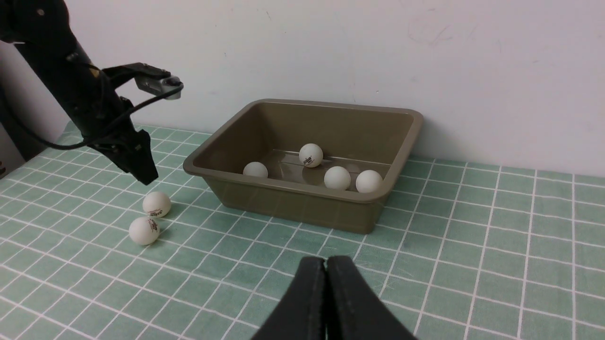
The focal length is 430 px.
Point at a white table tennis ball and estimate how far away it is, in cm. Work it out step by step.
Pixel: (143, 230)
Opposite edges: (133, 220), (154, 241)
Apparent size = √((154 − 133)² + (241 − 220)²) = 30 px
Real size ≈ 4.1 cm
Distance = focal length × real size ÷ apparent size = 430 × 4.1 ÷ 30 = 58.8 cm
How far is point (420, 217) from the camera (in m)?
0.597
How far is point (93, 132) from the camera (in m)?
0.504
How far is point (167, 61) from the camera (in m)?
0.835
